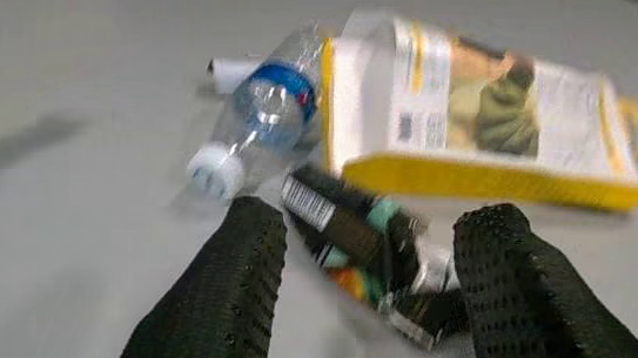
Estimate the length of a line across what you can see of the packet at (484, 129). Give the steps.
Real size ≈ 8.5 cm
Edge pixels: (479, 196), (490, 49)
Size in the image = √((490 - 479)² + (196 - 49)²) = 147 px
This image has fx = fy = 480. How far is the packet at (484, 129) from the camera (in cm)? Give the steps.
Distance from the camera = focal length × real size / size in the image = 480 × 8.5 / 147 = 27.8 cm
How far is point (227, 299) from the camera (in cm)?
6.5
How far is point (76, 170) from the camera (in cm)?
27.0
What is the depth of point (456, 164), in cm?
25.8
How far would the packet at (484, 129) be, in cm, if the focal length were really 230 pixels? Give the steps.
Distance from the camera = focal length × real size / size in the image = 230 × 8.5 / 147 = 13.3 cm
